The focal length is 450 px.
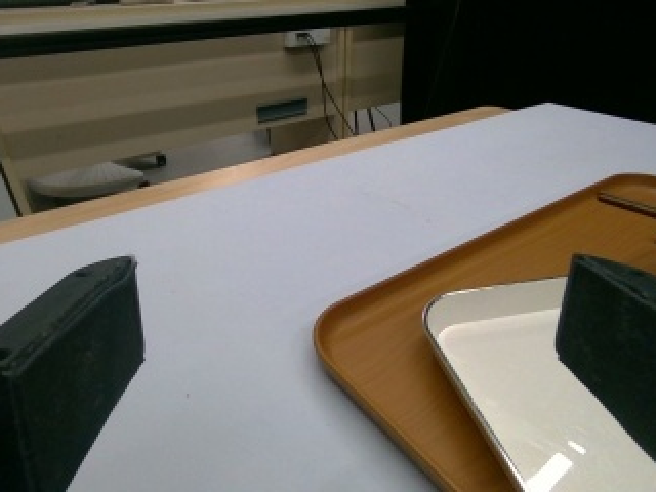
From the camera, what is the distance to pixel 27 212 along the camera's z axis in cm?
121.3

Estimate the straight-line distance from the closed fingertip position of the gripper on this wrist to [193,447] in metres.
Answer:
0.125

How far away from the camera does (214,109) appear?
55.86 inches

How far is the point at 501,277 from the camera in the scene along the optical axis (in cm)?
29.6

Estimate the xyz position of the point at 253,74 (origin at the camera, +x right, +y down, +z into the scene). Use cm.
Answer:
(-24.6, -56.0, 143.9)

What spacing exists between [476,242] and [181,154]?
6.971ft

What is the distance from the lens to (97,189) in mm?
1671

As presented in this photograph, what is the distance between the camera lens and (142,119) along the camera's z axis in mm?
1303

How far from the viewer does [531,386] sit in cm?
21.7

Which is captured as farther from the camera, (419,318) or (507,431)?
(419,318)

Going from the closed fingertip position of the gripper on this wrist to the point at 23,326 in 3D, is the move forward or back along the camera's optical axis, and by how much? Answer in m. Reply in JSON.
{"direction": "back", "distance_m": 0.052}

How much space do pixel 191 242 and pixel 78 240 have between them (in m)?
0.092

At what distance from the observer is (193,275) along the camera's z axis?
29.9 cm

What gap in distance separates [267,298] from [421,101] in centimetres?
146.0

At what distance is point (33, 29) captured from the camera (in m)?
1.014

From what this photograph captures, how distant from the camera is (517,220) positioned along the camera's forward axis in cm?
34.4

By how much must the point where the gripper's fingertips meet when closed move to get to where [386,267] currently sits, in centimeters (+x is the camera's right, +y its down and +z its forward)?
(3.7, 0.7, 19.7)

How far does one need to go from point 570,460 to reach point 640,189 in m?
0.326

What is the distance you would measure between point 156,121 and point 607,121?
1169 mm

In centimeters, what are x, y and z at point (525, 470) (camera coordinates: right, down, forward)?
(7.8, 8.9, 18.1)

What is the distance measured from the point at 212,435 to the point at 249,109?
4.672 ft

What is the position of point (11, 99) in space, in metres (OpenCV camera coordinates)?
(-0.817, -0.379, 1.089)

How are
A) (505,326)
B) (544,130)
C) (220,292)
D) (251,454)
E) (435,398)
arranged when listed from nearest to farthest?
1. (251,454)
2. (435,398)
3. (505,326)
4. (220,292)
5. (544,130)

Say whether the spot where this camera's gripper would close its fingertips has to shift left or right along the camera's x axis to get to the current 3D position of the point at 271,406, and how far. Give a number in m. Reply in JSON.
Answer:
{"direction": "left", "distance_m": 0.029}

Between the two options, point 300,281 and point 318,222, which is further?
point 318,222

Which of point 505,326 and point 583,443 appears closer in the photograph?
point 583,443

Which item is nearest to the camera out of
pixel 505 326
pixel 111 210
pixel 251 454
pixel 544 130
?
pixel 251 454
